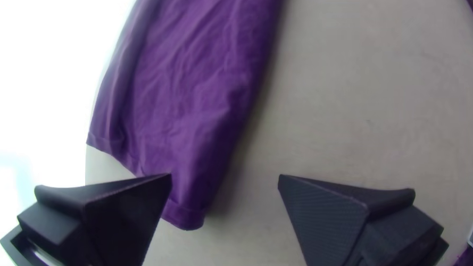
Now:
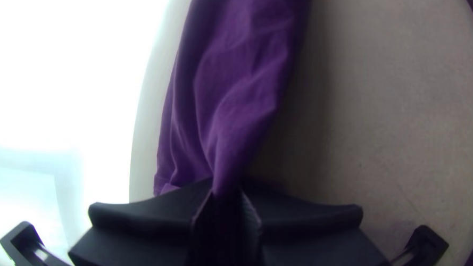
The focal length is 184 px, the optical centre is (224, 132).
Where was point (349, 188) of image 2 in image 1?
[240, 164]
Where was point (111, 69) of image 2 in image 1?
[78, 66]
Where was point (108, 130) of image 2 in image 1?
[73, 123]
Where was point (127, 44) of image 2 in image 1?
[94, 42]
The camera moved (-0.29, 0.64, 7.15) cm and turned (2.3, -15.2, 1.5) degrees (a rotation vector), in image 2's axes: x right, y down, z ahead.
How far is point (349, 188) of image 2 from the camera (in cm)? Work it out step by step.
Match in image 1: (240, 164)
Lens distortion: too large to triangulate
Estimated depth ≈ 6.2 cm
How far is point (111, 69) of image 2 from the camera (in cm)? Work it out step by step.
Match in image 1: (78, 66)
Lens distortion: too large to triangulate
Estimated depth ≈ 41.8 cm
